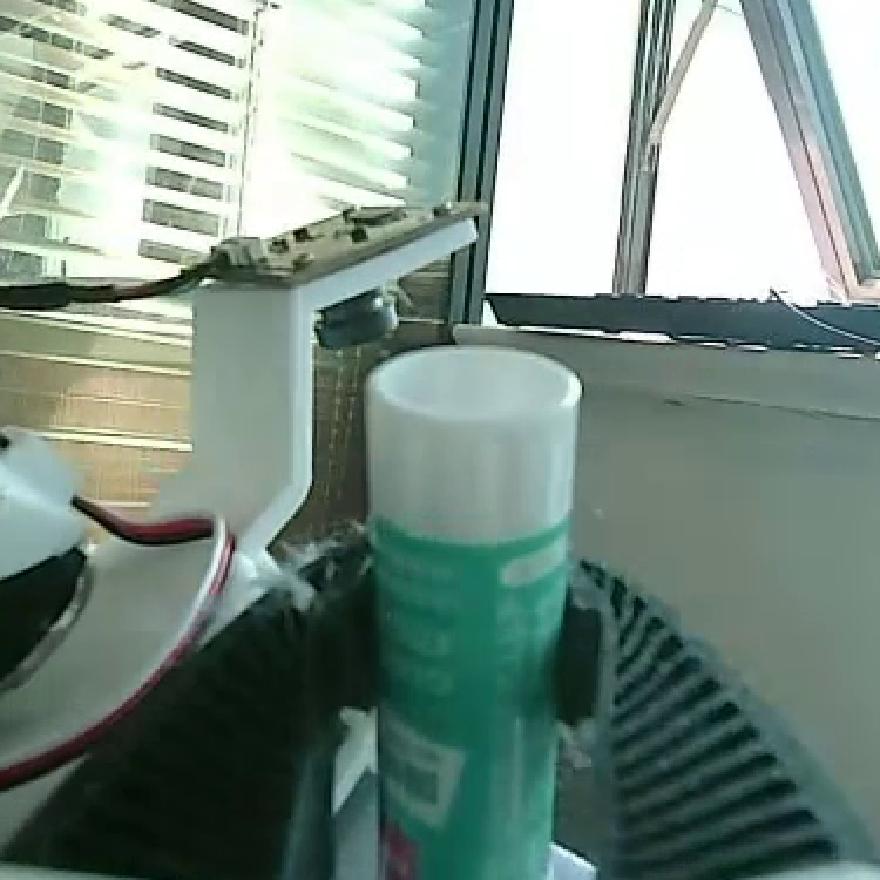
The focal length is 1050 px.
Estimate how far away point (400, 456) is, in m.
0.104
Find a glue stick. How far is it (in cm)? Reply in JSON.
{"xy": [470, 583], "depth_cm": 10.6}
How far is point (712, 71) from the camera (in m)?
0.972
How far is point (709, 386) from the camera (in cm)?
59.7
